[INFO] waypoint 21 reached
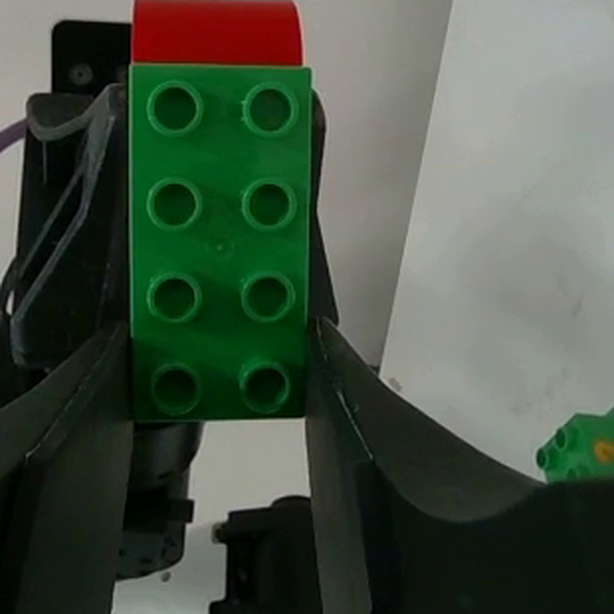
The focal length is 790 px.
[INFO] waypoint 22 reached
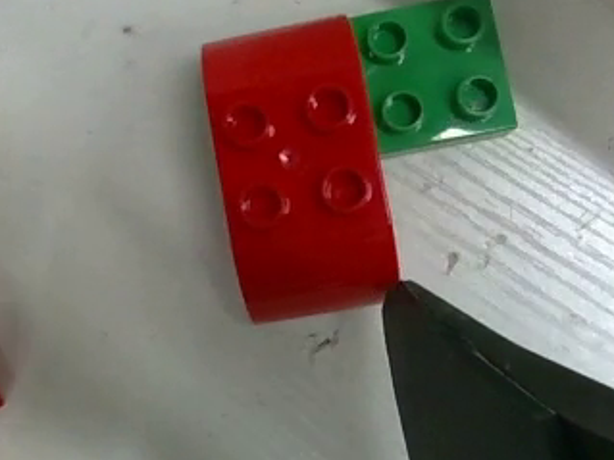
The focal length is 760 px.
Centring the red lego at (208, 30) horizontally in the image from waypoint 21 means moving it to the right.
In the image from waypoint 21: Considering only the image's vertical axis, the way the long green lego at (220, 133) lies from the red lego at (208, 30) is down.
